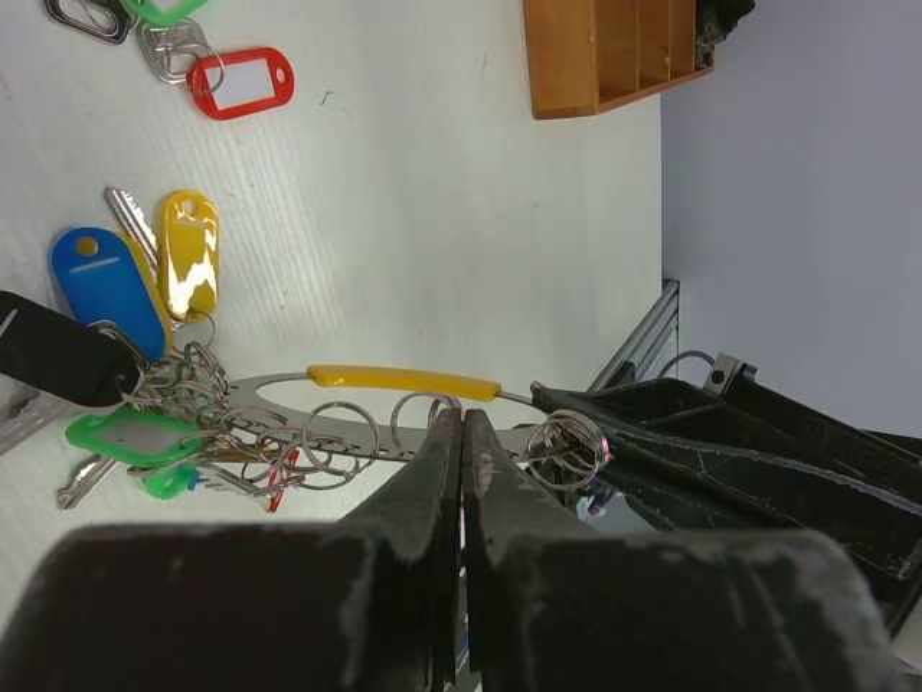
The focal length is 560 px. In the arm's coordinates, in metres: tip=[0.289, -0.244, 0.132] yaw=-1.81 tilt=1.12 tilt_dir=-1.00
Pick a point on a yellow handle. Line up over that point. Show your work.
Yellow handle: at (327, 375)
Going straight down, the gripper lands at: (201, 364)
Error right in the picture ≈ 0.024 m
Error up in the picture ≈ -0.003 m
Picture right, in the arm's axes = (cos(yaw), sin(yaw)) = (cos(-1.81), sin(-1.81)) = (-0.237, -0.972)
Picture up, in the arm's axes = (-sin(yaw), cos(yaw)) = (0.972, -0.237)
Move = error right × picture right + error up × picture up = 0.024 × (-0.237, -0.972) + (-0.003) × (0.972, -0.237) = (-0.009, -0.023) m
Goal = tip + move = (0.289, -0.244) + (-0.009, -0.023) = (0.280, -0.267) m
Distance to move = √((-0.009)² + (-0.023)²) = 0.025 m
Lined up before the move (within 0.02 m)? 0.025 ≥ 0.02, so no
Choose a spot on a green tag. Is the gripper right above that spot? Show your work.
Green tag: at (139, 438)
Going straight down, the gripper lands at: (201, 364)
Error right in the picture ≈ -0.040 m
Error up in the picture ≈ -0.013 m
Picture right, in the arm's axes = (cos(yaw), sin(yaw)) = (cos(-1.81), sin(-1.81)) = (-0.237, -0.972)
Picture up, in the arm's axes = (-sin(yaw), cos(yaw)) = (0.972, -0.237)
Move = error right × picture right + error up × picture up = -0.040 × (-0.237, -0.972) + (-0.013) × (0.972, -0.237) = (-0.003, 0.042) m
Goal = tip + move = (0.289, -0.244) + (-0.003, 0.042) = (0.286, -0.202) m
Distance to move = √((-0.003)² + 0.042²) = 0.042 m
Lined up (within 0.02 m)? 0.042 ≥ 0.02, so no
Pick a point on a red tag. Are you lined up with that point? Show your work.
Red tag: at (257, 82)
Going straight down, the gripper lands at: (201, 364)
Error right in the picture ≈ 0.029 m
Error up in the picture ≈ 0.110 m
Picture right, in the arm's axes = (cos(yaw), sin(yaw)) = (cos(-1.81), sin(-1.81)) = (-0.237, -0.972)
Picture up, in the arm's axes = (-sin(yaw), cos(yaw)) = (0.972, -0.237)
Move = error right × picture right + error up × picture up = 0.029 × (-0.237, -0.972) + 0.110 × (0.972, -0.237) = (0.100, -0.054) m
Goal = tip + move = (0.289, -0.244) + (0.100, -0.054) = (0.389, -0.298) m
Distance to move = √(0.100² + (-0.054)²) = 0.114 m
Lined up (within 0.02 m)? 0.114 ≥ 0.02, so no
